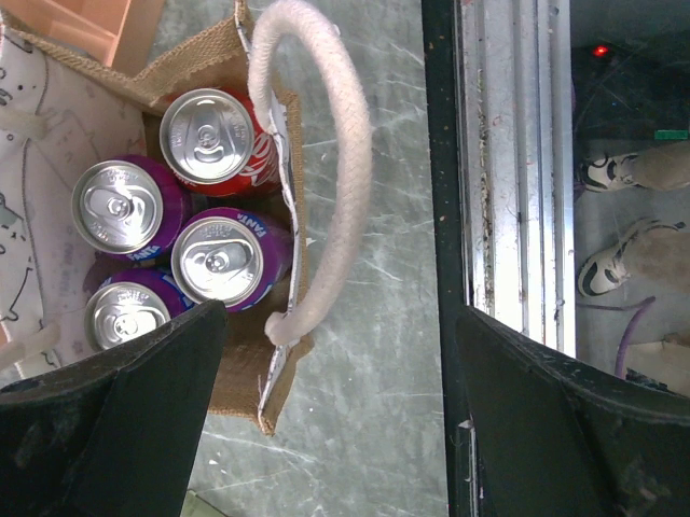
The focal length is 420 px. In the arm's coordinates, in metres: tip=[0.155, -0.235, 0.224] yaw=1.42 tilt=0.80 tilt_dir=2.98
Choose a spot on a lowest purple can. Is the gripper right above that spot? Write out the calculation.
Lowest purple can: pixel (126, 313)
Spot straight below the gripper: (349, 265)
Gap right in the image ≈ -0.132 m
Gap up in the image ≈ -0.019 m
Image right, in the arm's axes = (cos(yaw), sin(yaw)) = (cos(1.42), sin(1.42)) = (0.150, 0.989)
Image up, in the arm's axes = (-sin(yaw), cos(yaw)) = (-0.989, 0.150)
Move = gap right × image right + gap up × image up = -0.132 × (0.150, 0.989) + (-0.019) × (-0.989, 0.150) = (-0.001, -0.133) m
Target = tip + move = (0.155, -0.235) + (-0.001, -0.133) = (0.154, -0.368) m
Distance to move = √((-0.001)² + (-0.133)²) = 0.133 m
Lined up (within 0.02 m)? 0.133 ≥ 0.02, so no
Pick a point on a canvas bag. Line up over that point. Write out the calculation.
Canvas bag: pixel (248, 382)
Spot straight below the gripper: (349, 265)
Gap right in the image ≈ -0.061 m
Gap up in the image ≈ -0.061 m
Image right, in the arm's axes = (cos(yaw), sin(yaw)) = (cos(1.42), sin(1.42)) = (0.150, 0.989)
Image up, in the arm's axes = (-sin(yaw), cos(yaw)) = (-0.989, 0.150)
Move = gap right × image right + gap up × image up = -0.061 × (0.150, 0.989) + (-0.061) × (-0.989, 0.150) = (0.051, -0.069) m
Target = tip + move = (0.155, -0.235) + (0.051, -0.069) = (0.206, -0.304) m
Distance to move = √(0.051² + (-0.069)²) = 0.086 m
Lined up before the move (within 0.02 m)? 0.086 ≥ 0.02, so no
